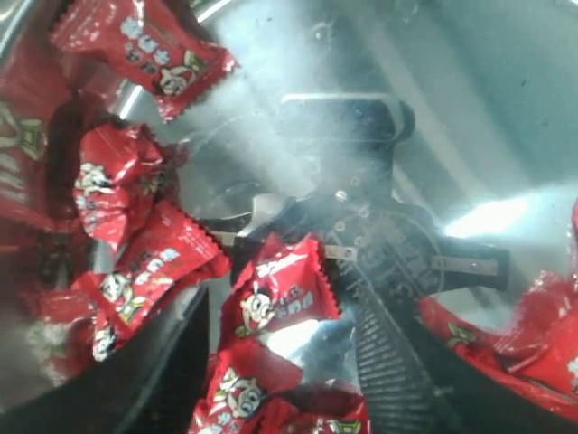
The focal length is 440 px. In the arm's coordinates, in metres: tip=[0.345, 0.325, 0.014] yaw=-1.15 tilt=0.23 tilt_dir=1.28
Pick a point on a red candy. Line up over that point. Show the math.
Red candy: at (280, 299)
Where the gripper would land: (291, 300)
Offset right in the picture ≈ -0.003 m
Offset up in the picture ≈ 0.000 m
Picture right, in the arm's axes = (cos(yaw), sin(yaw)) = (cos(-1.15), sin(-1.15)) = (0.408, -0.913)
Picture up, in the arm's axes = (-sin(yaw), cos(yaw)) = (0.913, 0.408)
Move = offset right × picture right + offset up × picture up = -0.003 × (0.408, -0.913) + 0.000 × (0.913, 0.408) = (-0.001, 0.003) m
New position = tip + move = (0.345, 0.325) + (-0.001, 0.003) = (0.344, 0.328) m
Length of the move = √((-0.001)² + 0.003²) = 0.003 m
Lined up before moving (within 0.02 m)? 0.003 < 0.02, so yes
